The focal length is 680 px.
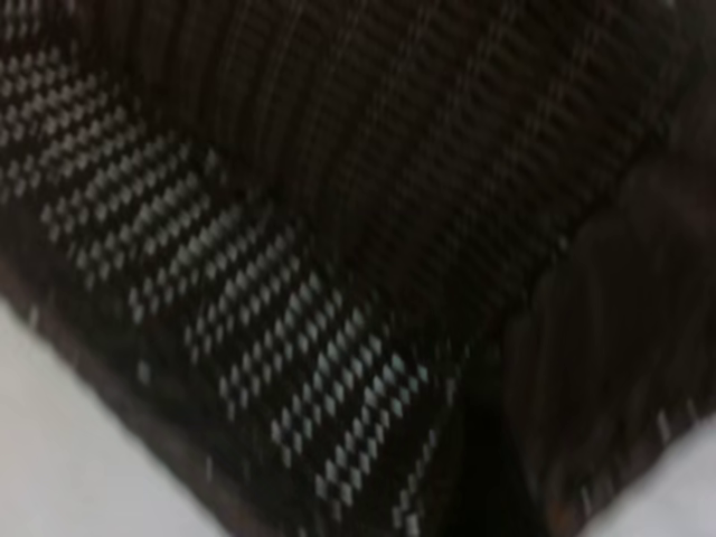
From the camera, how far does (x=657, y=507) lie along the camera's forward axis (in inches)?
9.24

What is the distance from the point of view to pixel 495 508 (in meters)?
0.09

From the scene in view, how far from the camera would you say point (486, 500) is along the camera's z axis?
90 mm
